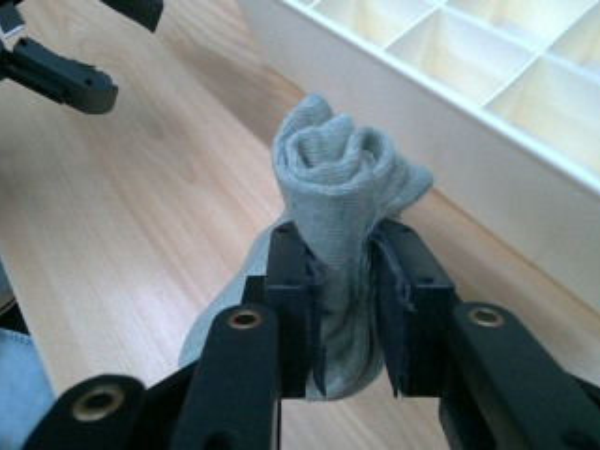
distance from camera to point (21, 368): 28.2 centimetres
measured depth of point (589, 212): 12.6 centimetres
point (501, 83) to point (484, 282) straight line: 10.4 centimetres
